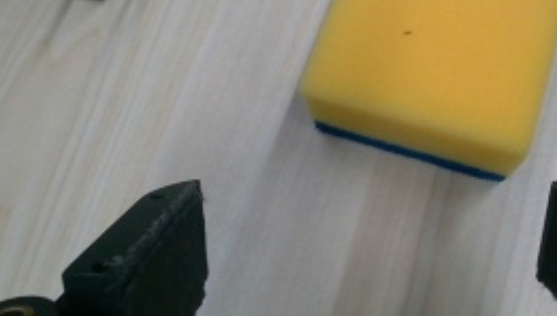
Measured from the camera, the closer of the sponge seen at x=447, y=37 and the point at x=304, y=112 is the sponge seen at x=447, y=37.
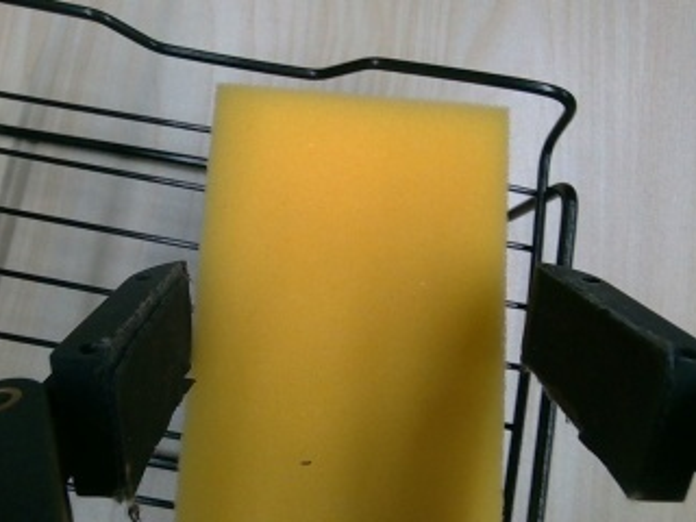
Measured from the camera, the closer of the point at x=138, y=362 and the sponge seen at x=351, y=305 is the point at x=138, y=362.
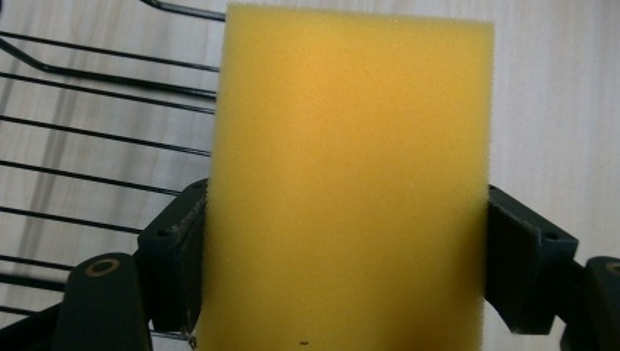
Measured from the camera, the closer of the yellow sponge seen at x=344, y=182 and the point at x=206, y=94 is the yellow sponge seen at x=344, y=182.
